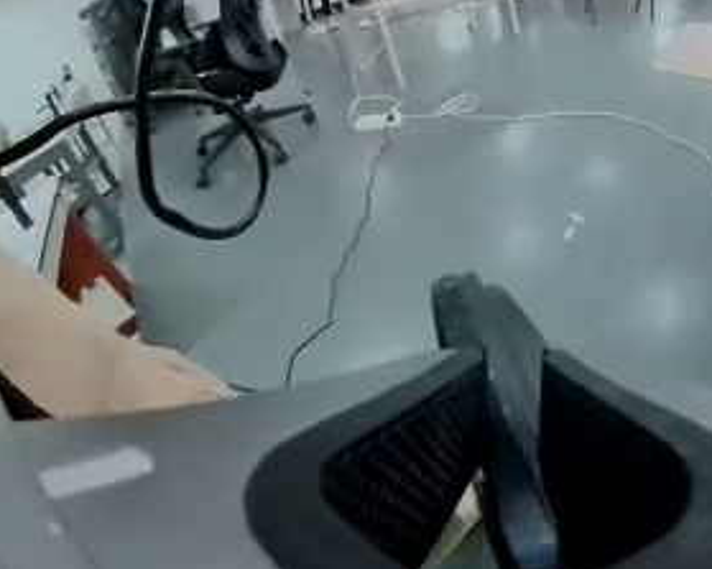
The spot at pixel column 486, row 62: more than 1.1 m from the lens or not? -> yes
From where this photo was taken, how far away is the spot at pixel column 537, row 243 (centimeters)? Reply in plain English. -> The camera sees the spot at pixel column 537, row 243 at a depth of 99.8 cm.
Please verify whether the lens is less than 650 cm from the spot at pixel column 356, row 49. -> yes
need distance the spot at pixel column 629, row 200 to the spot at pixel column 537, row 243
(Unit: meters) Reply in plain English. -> The 3D distance between the spot at pixel column 629, row 200 and the spot at pixel column 537, row 243 comes to 0.335 m.
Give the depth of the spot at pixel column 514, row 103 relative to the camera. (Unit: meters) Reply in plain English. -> Seen from the camera, the spot at pixel column 514, row 103 lies at a depth of 1.499 m.
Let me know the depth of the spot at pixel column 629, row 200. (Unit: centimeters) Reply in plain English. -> Seen from the camera, the spot at pixel column 629, row 200 lies at a depth of 93.6 cm.
